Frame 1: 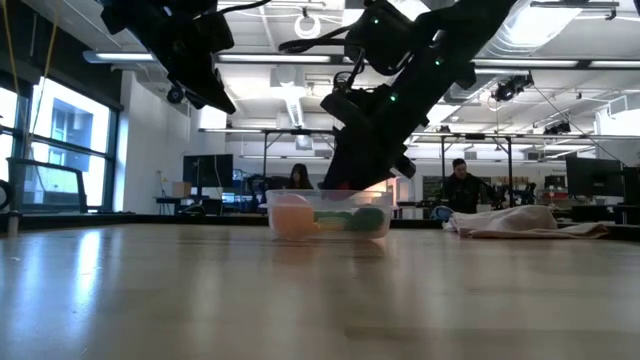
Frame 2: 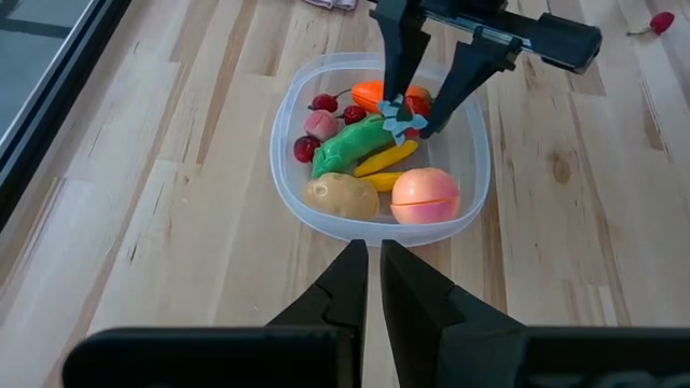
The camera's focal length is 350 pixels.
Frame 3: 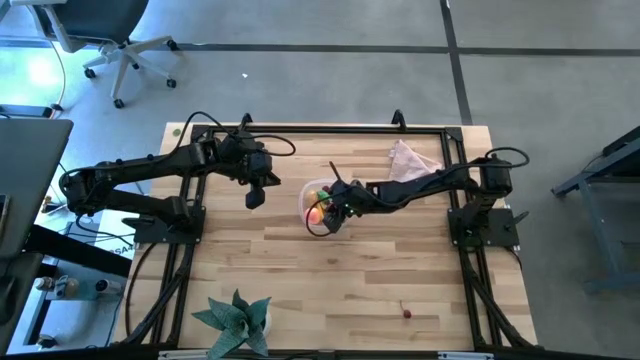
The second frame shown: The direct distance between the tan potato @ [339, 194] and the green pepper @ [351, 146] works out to 47 mm.
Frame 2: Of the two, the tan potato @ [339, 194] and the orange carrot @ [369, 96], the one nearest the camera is the tan potato.
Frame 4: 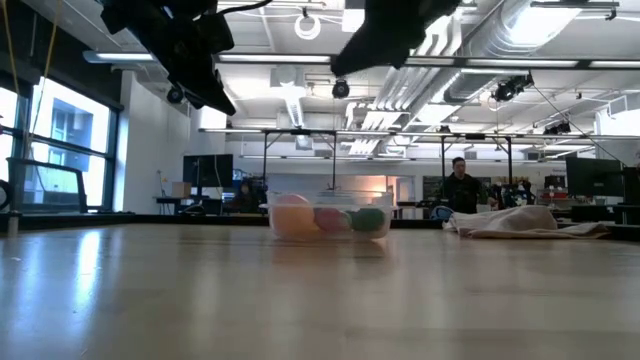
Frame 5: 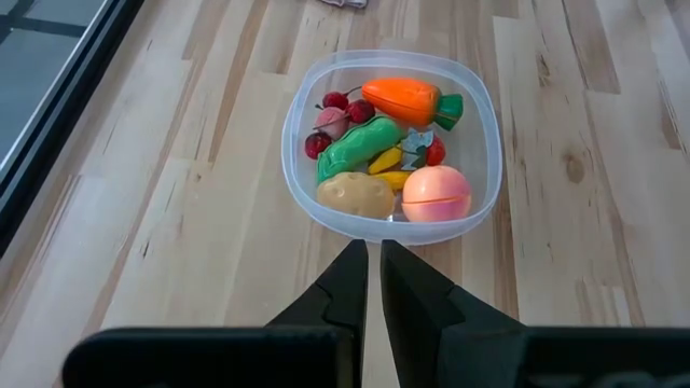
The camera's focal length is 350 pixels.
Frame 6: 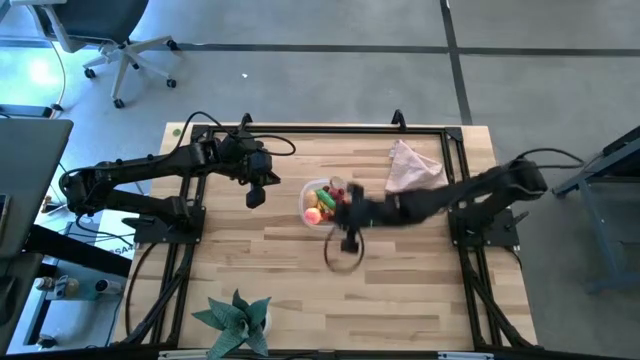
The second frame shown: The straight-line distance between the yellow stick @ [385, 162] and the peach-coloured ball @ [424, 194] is 54 mm.
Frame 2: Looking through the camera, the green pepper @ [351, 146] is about 293 mm away.
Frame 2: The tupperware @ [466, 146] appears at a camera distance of 341 mm.
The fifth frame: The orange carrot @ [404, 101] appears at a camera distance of 305 mm.
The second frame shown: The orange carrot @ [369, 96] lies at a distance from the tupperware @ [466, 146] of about 107 mm.
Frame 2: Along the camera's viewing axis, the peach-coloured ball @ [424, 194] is 270 mm out.
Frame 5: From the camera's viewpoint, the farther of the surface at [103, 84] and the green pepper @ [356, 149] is the surface at [103, 84].
